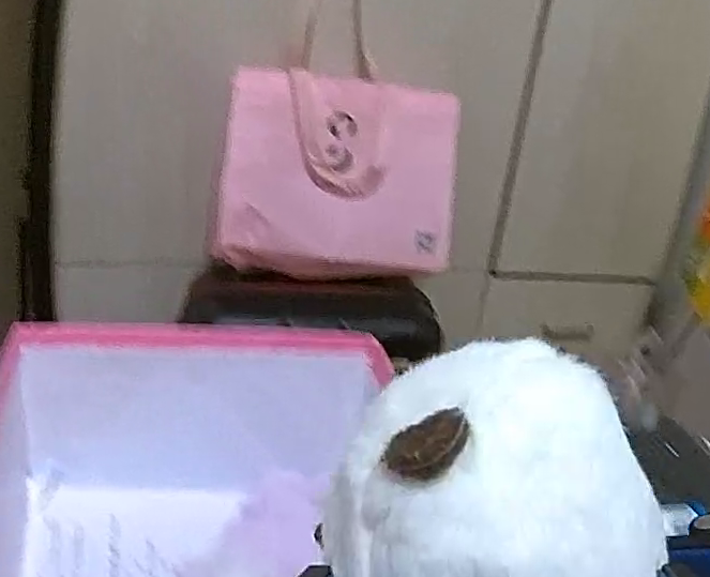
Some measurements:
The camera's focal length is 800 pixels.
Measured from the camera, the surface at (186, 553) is 41.8 centimeters away.
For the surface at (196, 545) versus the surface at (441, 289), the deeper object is the surface at (441, 289).
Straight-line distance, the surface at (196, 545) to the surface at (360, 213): 70.8 centimeters.
